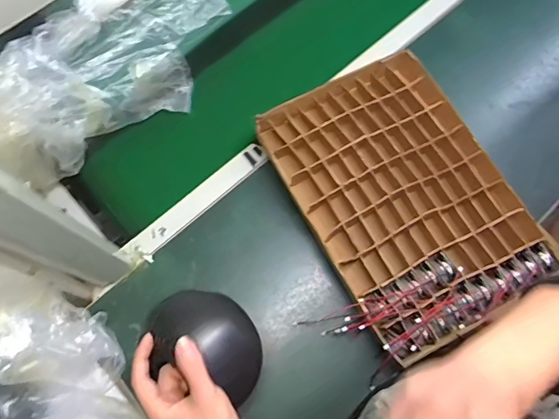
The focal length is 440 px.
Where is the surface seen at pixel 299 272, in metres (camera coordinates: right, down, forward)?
(0.032, 0.103, 0.718)

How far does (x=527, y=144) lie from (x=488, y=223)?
0.217m

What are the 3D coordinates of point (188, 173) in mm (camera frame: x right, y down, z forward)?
(-196, -78, 948)

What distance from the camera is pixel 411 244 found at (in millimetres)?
695

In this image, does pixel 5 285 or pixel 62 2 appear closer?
pixel 5 285

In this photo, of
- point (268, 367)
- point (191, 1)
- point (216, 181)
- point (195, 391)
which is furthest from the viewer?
point (191, 1)

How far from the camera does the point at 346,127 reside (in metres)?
0.748

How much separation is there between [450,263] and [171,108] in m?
0.550

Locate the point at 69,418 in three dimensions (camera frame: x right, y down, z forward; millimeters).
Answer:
(-281, 279, 589)

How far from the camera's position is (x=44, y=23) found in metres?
0.790

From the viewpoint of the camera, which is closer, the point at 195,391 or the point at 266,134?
the point at 195,391

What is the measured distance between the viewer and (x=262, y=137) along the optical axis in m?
0.747

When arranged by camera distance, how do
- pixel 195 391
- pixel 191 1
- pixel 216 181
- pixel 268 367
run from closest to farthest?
pixel 195 391 < pixel 268 367 < pixel 216 181 < pixel 191 1

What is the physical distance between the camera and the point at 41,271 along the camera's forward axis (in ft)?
1.840

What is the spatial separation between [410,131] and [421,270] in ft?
0.776

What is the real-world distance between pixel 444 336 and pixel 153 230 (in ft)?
1.609

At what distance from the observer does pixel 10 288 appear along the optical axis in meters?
0.721

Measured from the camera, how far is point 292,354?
698mm

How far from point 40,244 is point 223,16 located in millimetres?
587

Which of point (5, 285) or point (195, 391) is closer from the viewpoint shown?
point (195, 391)

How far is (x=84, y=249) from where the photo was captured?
554mm

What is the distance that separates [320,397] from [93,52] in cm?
74.5

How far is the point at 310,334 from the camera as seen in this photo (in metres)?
0.695
